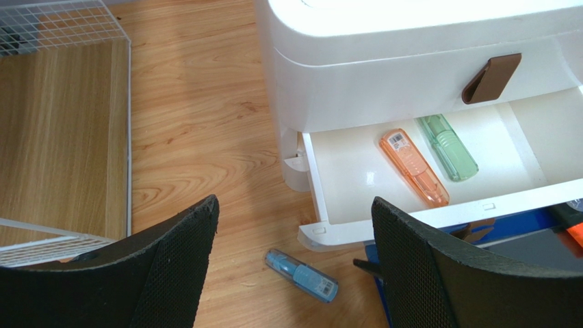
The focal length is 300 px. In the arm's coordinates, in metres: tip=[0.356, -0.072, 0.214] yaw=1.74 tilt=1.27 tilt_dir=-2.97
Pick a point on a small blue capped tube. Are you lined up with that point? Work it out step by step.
Small blue capped tube: at (301, 276)
Where the gripper would land if lowered straight down: (295, 251)
Offset right in the picture ≈ 0.006 m
Offset up in the picture ≈ -0.027 m
Picture right, in the arm's axes = (cos(yaw), sin(yaw)) = (cos(1.74), sin(1.74)) = (-0.168, 0.986)
Picture up, in the arm's axes = (-sin(yaw), cos(yaw)) = (-0.986, -0.168)
Move = offset right × picture right + offset up × picture up = 0.006 × (-0.168, 0.986) + (-0.027) × (-0.986, -0.168) = (0.026, 0.010) m
Goal = tip + move = (0.356, -0.072) + (0.026, 0.010) = (0.382, -0.062) m
Length of the move = √(0.026² + 0.010²) = 0.028 m
Lined up (within 0.02 m)? 0.028 ≥ 0.02, so no
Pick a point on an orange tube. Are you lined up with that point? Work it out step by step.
Orange tube: at (414, 167)
Where the gripper would land if lowered straight down: (295, 251)
Offset right in the picture ≈ 0.109 m
Offset up in the picture ≈ 0.066 m
Picture right, in the arm's axes = (cos(yaw), sin(yaw)) = (cos(1.74), sin(1.74)) = (-0.168, 0.986)
Picture up, in the arm's axes = (-sin(yaw), cos(yaw)) = (-0.986, -0.168)
Move = offset right × picture right + offset up × picture up = 0.109 × (-0.168, 0.986) + 0.066 × (-0.986, -0.168) = (-0.083, 0.096) m
Goal = tip + move = (0.356, -0.072) + (-0.083, 0.096) = (0.273, 0.024) m
Length of the move = √((-0.083)² + 0.096²) = 0.127 m
Lined up (within 0.02 m)? 0.127 ≥ 0.02, so no
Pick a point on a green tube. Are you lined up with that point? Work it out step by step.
Green tube: at (447, 147)
Where the gripper would land if lowered straight down: (295, 251)
Offset right in the picture ≈ 0.144 m
Offset up in the picture ≈ 0.087 m
Picture right, in the arm's axes = (cos(yaw), sin(yaw)) = (cos(1.74), sin(1.74)) = (-0.168, 0.986)
Picture up, in the arm's axes = (-sin(yaw), cos(yaw)) = (-0.986, -0.168)
Move = offset right × picture right + offset up × picture up = 0.144 × (-0.168, 0.986) + 0.087 × (-0.986, -0.168) = (-0.110, 0.127) m
Goal = tip + move = (0.356, -0.072) + (-0.110, 0.127) = (0.246, 0.055) m
Length of the move = √((-0.110)² + 0.127²) = 0.168 m
Lined up (within 0.02 m)? 0.168 ≥ 0.02, so no
